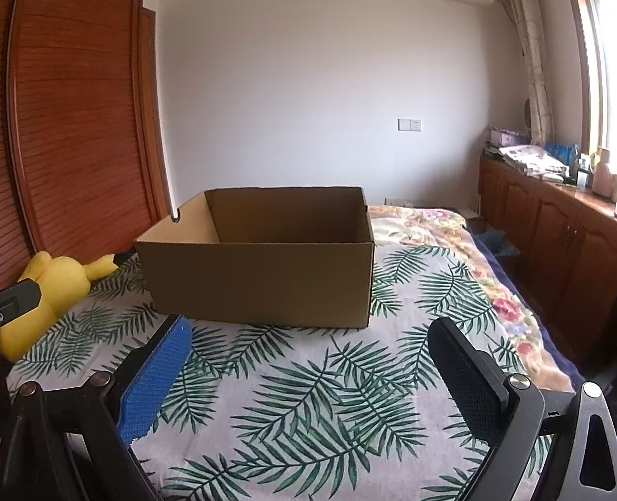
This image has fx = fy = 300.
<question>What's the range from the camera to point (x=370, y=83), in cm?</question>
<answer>I'd say 181.6 cm.</answer>
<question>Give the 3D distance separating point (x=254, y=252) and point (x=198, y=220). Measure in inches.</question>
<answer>Approximately 9.7 in.</answer>
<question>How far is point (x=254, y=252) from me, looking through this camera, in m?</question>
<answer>0.327 m from the camera.</answer>
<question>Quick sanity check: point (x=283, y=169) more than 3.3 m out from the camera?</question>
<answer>No</answer>
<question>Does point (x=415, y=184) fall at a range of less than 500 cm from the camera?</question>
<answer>Yes</answer>
